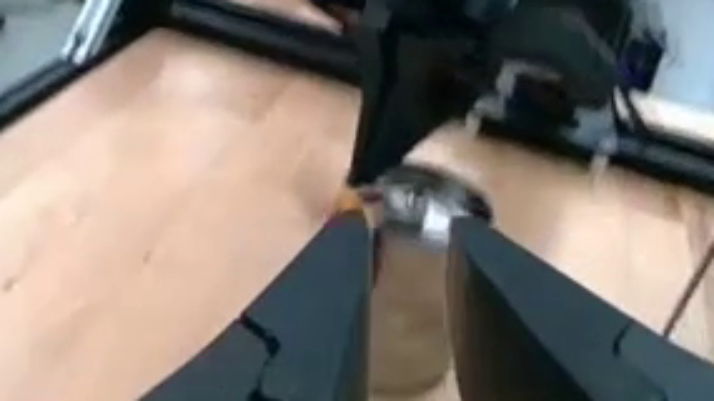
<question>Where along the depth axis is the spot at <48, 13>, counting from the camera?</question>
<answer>102.0 inches</answer>
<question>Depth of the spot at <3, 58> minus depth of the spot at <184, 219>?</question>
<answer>71.3 inches</answer>
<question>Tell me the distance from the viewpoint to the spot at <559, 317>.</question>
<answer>3.1 inches</answer>
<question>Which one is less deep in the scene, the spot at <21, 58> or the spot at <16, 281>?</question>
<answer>The spot at <16, 281></answer>
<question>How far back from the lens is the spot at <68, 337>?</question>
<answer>15.5 inches</answer>
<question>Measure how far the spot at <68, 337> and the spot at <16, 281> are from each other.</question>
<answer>1.9 inches</answer>
